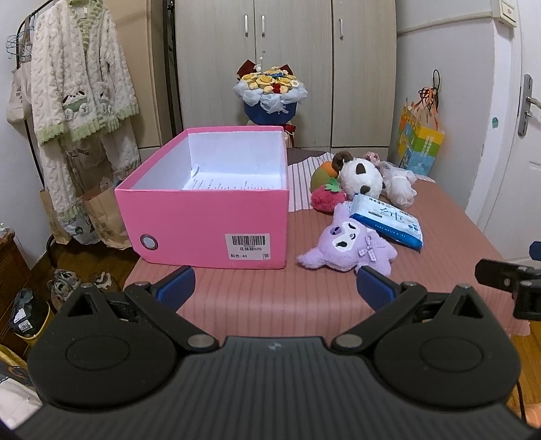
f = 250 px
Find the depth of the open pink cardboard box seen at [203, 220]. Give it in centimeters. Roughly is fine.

about 27 cm

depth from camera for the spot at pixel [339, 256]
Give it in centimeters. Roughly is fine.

about 29 cm

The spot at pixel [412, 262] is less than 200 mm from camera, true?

no

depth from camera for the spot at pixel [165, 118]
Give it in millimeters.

about 1218 mm

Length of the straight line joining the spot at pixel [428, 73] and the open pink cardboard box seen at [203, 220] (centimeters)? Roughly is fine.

about 108 cm

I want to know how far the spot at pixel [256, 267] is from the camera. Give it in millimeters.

about 305 mm

